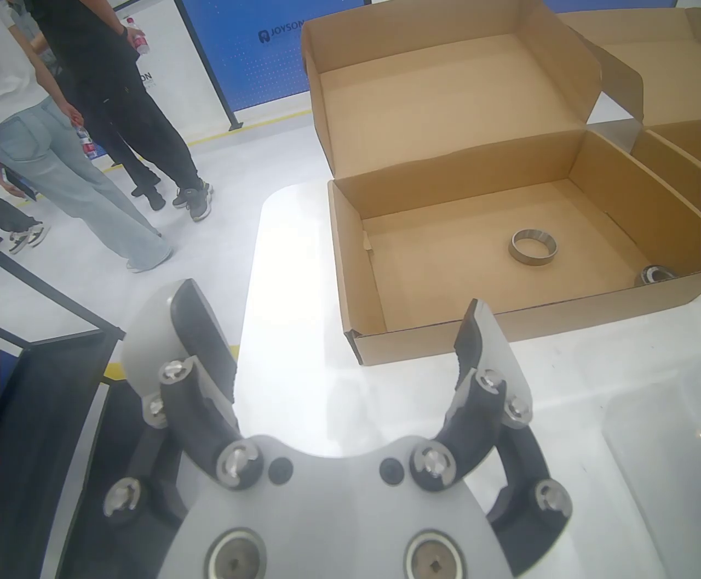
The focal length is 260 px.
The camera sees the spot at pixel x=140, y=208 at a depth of 79 inches.
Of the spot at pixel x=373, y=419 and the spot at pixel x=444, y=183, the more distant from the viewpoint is the spot at pixel x=444, y=183.
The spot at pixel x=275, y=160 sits 81 inches from the camera.
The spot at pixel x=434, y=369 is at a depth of 9 inches.
